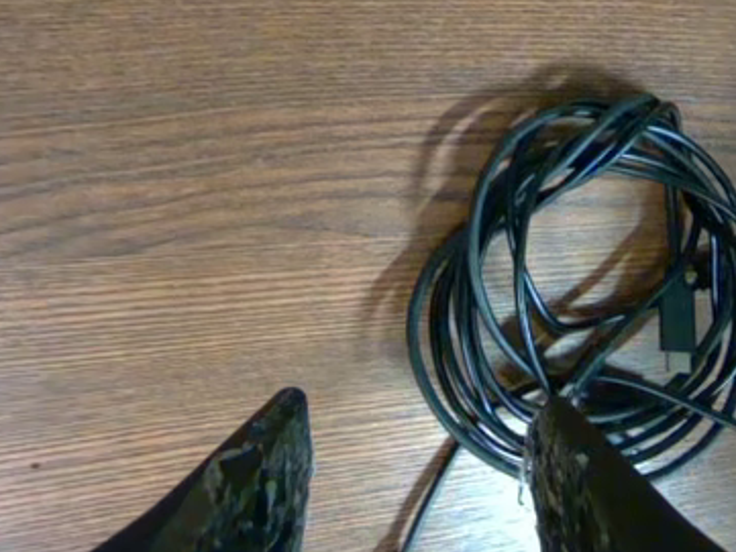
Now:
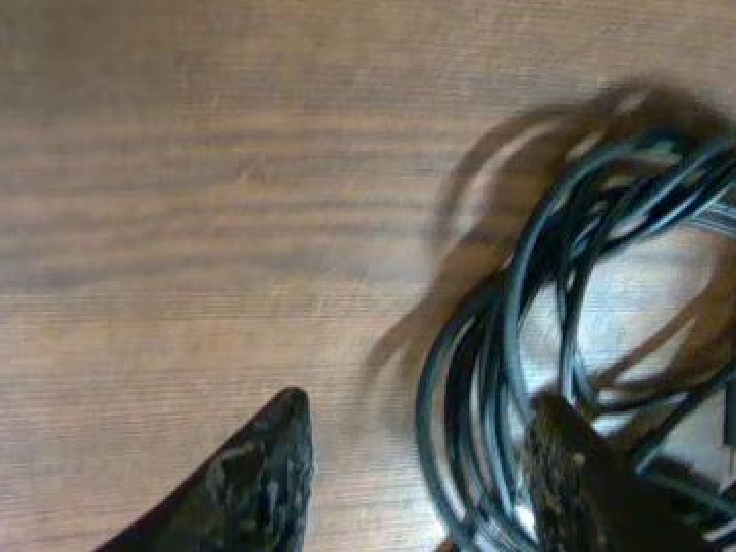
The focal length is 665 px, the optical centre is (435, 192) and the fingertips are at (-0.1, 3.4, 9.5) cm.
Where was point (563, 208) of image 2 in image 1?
[506, 168]
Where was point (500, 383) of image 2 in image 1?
[472, 314]
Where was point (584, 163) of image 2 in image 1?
[518, 131]
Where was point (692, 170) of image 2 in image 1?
[603, 128]
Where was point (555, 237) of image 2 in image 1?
[502, 191]
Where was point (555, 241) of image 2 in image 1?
[502, 194]
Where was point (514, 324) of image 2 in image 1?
[476, 265]
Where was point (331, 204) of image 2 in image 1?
[328, 177]
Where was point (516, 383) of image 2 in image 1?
[486, 314]
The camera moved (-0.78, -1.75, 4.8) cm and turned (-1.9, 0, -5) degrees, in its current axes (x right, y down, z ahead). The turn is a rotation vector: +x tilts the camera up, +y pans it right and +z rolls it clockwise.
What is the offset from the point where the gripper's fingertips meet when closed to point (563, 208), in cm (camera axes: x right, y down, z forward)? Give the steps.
In image 1: (506, 168)
Lens distortion: small
Without the rotation = (506, 168) rotated by (1.9, 0, 5) degrees = (509, 152)
Parallax in y = 152 - 208 = -56 px
Pixels from centre = 152 - 192 = -40 px
Depth = (focal length * move down - pixels from centre * move ahead) / parallax = (665 * (-1.75) - (-40) * 4.8) / (-56) = (-1163.75 - (-192)) / (-56) = -971.75 / (-56) = 17.4 cm
Right of the camera = (x - centre x) * depth / focal length = (563 - 435) * 17.4 / 665 = 3.3 cm
Down from the camera = (y - centre y) * depth / focal length = (208 - 192) * 17.4 / 665 = 0.4 cm
From the fingertips = (right, down, depth) - fingertips = (3.3, 0.4, 17.4) - (-0.1, 3.4, 9.5) = (3.4, -3.0, 7.9) cm
Is that point where the fingertips would close? no
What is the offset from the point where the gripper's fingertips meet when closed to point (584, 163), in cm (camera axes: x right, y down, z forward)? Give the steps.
In image 1: (518, 131)
Lens distortion: small
Without the rotation = (518, 131) rotated by (1.9, 0, 5) degrees = (524, 116)
Parallax in x = 524 - 584 = -60 px
Pixels from centre = 524 - 435 = 89 px
Depth = (focal length * move right - pixels from centre * move ahead) / parallax = (665 * (-0.78) - 89 * 4.8) / (-60) = (-518.7 - 427.2) / (-60) = -945.9 / (-60) = 15.8 cm
Right of the camera = (x - centre x) * depth / focal length = (584 - 435) * 15.8 / 665 = 3.5 cm
Down from the camera = (y - centre y) * depth / focal length = (163 - 192) * 15.8 / 665 = -0.7 cm
From the fingertips = (right, down, depth) - fingertips = (3.5, -0.7, 15.8) - (-0.1, 3.4, 9.5) = (3.6, -4.1, 6.3) cm
Is that point where the fingertips would close? no
